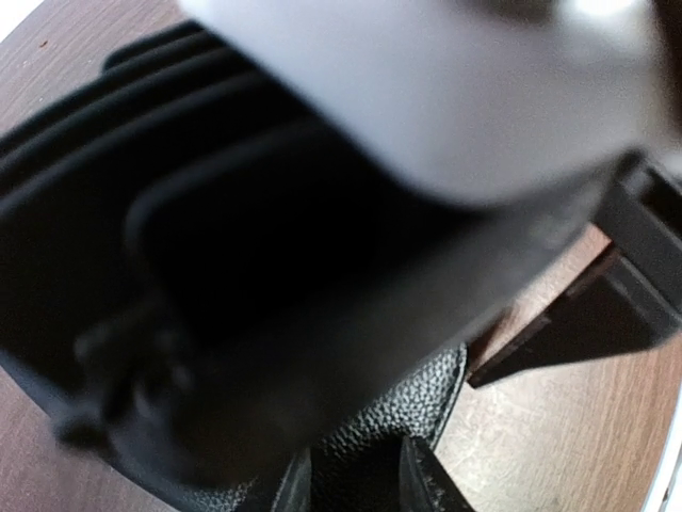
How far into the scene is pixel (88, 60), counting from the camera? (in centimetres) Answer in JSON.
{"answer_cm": 19.9}
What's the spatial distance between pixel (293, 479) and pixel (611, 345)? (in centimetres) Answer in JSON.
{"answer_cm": 7.9}
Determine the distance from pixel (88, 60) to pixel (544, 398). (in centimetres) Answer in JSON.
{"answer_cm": 36.8}
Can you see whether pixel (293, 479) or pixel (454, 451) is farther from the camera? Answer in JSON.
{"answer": "pixel (454, 451)"}
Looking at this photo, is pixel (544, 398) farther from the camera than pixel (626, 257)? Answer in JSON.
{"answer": true}
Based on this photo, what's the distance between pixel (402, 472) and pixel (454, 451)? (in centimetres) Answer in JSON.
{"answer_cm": 4.6}
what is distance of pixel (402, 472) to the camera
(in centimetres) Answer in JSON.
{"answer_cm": 8.8}
